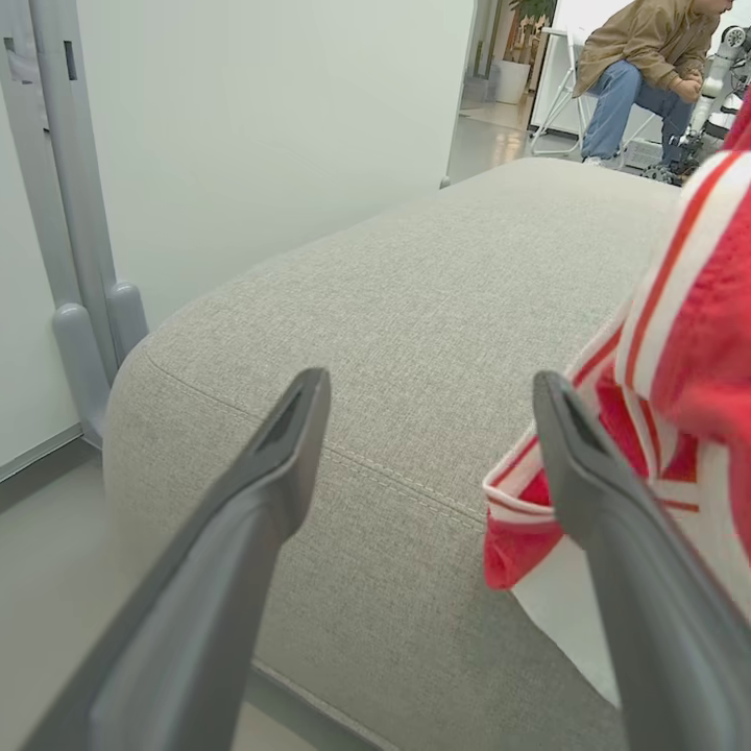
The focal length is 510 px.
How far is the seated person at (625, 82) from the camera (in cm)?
212.2
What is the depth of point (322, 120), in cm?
81.1
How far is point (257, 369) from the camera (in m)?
0.330
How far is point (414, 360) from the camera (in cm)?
33.9
